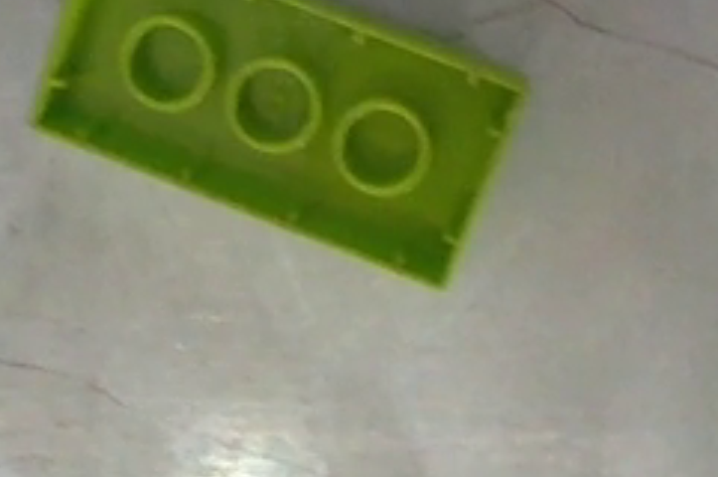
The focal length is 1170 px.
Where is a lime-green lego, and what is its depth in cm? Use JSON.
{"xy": [353, 129], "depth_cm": 16.4}
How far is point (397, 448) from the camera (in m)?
0.18
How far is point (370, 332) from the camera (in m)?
0.18
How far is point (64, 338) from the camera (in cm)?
18.8
